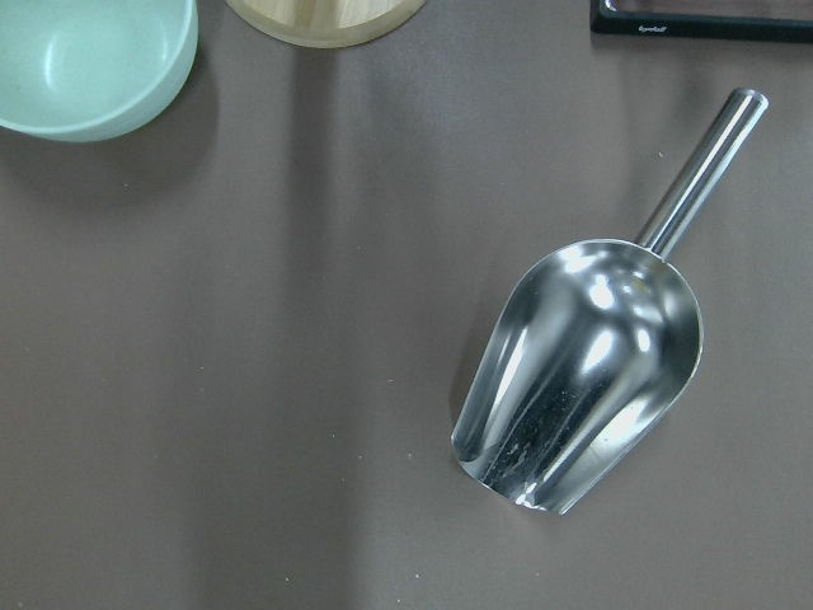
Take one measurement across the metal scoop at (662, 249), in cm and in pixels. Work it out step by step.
Real size ≈ 23.9 cm
Edge pixels: (491, 489), (768, 102)
Size in the image = √((768 − 491)² + (489 − 102)²) = 476 px
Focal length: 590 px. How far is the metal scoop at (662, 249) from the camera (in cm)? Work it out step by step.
Depth = focal length × real size / size in the image = 590 × 23.9 / 476 = 29.6 cm
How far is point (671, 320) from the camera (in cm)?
29.2
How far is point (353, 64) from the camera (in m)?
0.347
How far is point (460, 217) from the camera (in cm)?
33.7
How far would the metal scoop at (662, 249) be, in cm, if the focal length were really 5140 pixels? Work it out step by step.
Depth = focal length × real size / size in the image = 5140 × 23.9 / 476 = 258.1 cm
